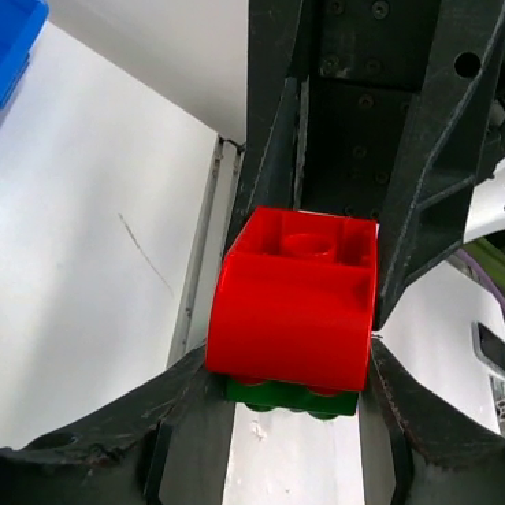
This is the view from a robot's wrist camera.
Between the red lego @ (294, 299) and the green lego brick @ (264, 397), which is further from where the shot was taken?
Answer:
The green lego brick is farther.
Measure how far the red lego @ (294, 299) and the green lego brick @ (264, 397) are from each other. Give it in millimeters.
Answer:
roughly 32 millimeters
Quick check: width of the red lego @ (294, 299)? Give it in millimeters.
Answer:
About 31 millimeters.
